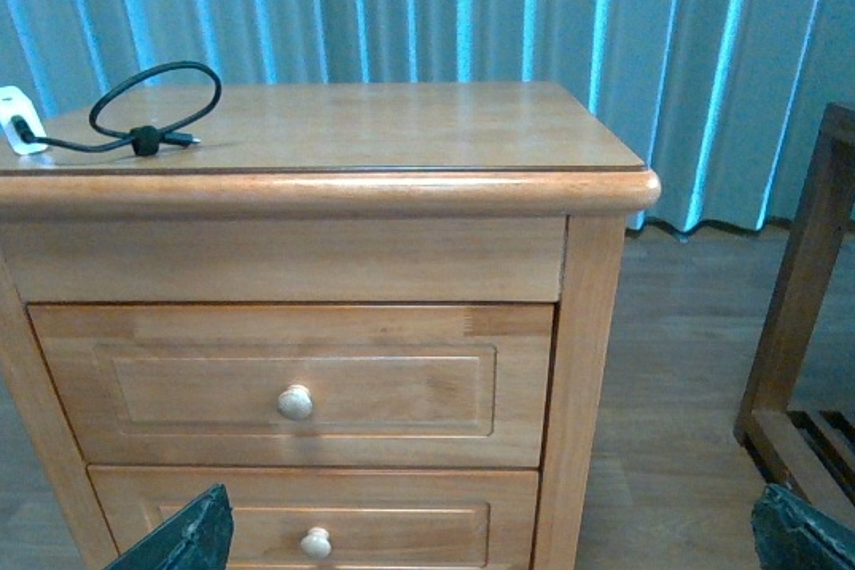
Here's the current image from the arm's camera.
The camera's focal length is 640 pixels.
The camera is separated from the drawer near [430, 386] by 47 cm.
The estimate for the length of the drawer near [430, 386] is 37 cm.
